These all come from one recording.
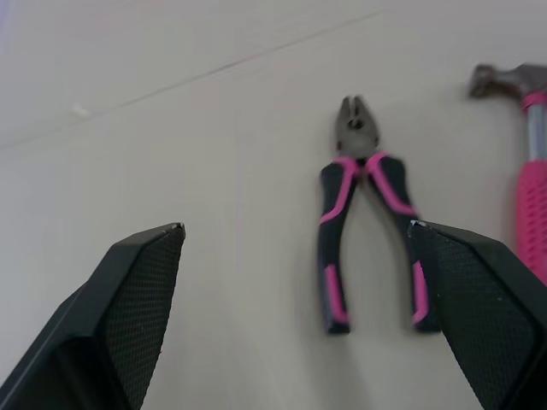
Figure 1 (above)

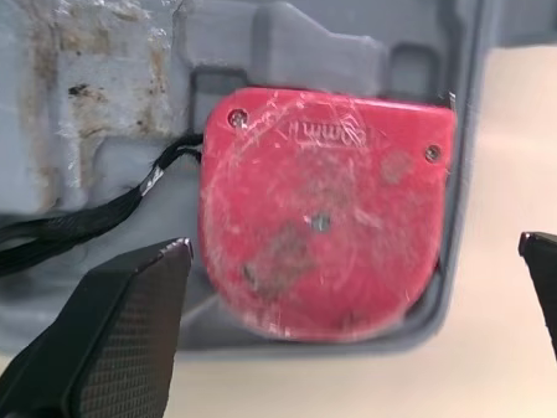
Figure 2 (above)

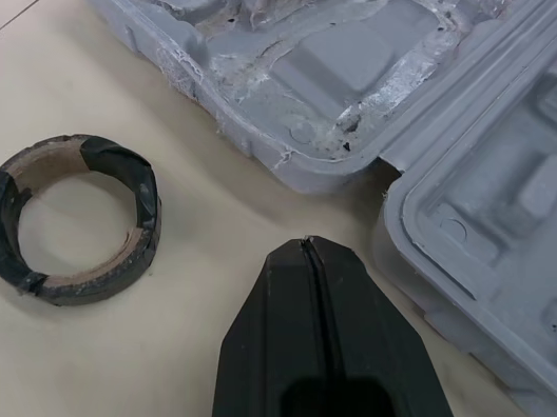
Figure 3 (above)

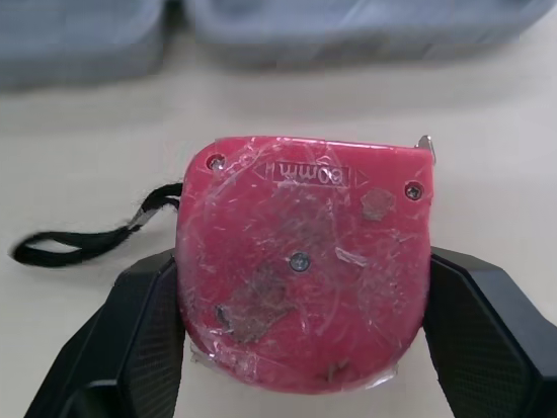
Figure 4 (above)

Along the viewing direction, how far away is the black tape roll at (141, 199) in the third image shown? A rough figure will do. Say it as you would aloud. eleven centimetres
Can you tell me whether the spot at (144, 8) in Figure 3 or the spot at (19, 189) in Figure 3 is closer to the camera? the spot at (19, 189) in Figure 3
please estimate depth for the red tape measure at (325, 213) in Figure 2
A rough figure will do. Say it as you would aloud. eleven centimetres
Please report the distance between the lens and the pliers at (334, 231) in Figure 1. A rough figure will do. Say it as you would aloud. eighteen centimetres
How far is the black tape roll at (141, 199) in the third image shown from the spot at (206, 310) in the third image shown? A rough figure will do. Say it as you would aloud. three centimetres
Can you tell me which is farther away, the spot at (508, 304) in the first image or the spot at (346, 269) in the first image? the spot at (346, 269) in the first image
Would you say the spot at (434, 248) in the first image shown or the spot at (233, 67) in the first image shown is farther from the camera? the spot at (233, 67) in the first image shown
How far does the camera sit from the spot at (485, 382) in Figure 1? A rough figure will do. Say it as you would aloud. seven centimetres
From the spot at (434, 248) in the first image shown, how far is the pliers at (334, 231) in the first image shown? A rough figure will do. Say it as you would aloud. ten centimetres
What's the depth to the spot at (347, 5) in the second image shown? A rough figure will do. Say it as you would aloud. twelve centimetres
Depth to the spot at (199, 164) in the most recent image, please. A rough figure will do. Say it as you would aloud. nine centimetres
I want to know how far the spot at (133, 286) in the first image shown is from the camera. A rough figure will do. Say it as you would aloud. seven centimetres
